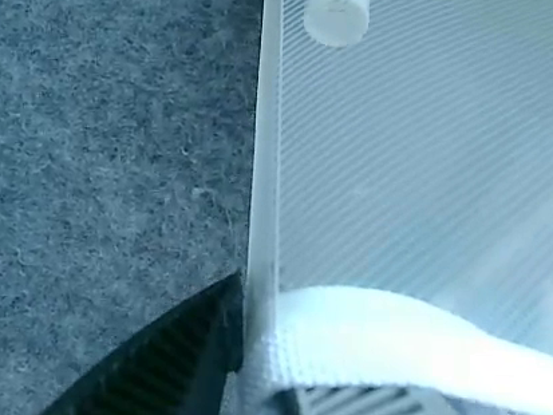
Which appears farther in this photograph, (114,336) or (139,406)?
(114,336)

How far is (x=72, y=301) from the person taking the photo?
0.26 meters

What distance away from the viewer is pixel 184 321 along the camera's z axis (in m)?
0.12

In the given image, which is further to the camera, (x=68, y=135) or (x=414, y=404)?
(x=68, y=135)

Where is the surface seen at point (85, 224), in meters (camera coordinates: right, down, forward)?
(-0.081, 0.007, 0.253)

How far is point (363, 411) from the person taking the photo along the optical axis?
89 millimetres

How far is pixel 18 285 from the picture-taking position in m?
0.26

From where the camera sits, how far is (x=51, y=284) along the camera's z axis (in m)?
0.26

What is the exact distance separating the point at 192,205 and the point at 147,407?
164mm

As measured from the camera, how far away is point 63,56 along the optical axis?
242 mm

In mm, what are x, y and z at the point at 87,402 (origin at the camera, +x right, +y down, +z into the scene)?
(-29, 30, 92)

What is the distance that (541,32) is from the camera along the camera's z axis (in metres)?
0.20

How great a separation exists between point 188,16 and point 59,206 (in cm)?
9.5

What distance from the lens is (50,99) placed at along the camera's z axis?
24.4 centimetres

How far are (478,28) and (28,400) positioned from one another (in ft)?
0.77

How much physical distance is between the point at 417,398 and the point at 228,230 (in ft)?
0.56

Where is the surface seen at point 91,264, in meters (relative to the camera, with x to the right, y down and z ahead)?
(-0.079, 0.024, 0.256)

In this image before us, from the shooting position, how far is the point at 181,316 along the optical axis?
0.12m

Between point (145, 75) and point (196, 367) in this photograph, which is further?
point (145, 75)

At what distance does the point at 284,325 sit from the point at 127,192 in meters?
0.16

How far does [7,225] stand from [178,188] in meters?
0.07
